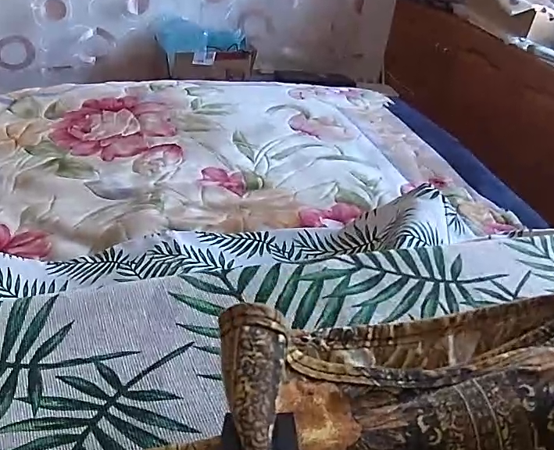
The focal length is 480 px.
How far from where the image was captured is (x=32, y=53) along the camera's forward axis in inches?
58.76

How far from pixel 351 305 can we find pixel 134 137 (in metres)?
0.757

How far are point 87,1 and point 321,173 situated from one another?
118.5 centimetres

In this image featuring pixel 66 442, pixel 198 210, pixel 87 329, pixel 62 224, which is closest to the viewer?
pixel 66 442

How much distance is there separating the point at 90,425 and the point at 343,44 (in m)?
1.965

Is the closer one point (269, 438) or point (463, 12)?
point (269, 438)

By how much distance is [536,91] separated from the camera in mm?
1341

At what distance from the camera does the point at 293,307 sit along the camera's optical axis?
0.657 feet

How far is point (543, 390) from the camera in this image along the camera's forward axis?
0.431 feet

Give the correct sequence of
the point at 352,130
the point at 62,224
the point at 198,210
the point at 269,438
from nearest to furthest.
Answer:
the point at 269,438 → the point at 62,224 → the point at 198,210 → the point at 352,130

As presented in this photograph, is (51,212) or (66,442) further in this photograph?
(51,212)

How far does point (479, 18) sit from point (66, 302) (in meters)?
1.765

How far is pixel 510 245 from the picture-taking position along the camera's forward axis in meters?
0.272

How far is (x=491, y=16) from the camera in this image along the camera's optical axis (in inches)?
58.03

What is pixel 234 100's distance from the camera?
3.579ft

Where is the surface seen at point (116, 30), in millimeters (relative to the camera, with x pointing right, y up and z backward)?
(-557, 715, -1570)

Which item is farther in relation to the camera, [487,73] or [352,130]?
[487,73]

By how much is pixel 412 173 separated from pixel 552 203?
714 mm

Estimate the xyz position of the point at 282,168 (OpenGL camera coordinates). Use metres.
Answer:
(0.010, 0.099, -0.845)

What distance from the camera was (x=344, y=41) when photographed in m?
1.890

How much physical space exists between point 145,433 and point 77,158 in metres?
0.730

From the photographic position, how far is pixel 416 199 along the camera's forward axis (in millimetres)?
589

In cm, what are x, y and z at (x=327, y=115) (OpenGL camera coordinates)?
(11.6, 25.9, -111.0)
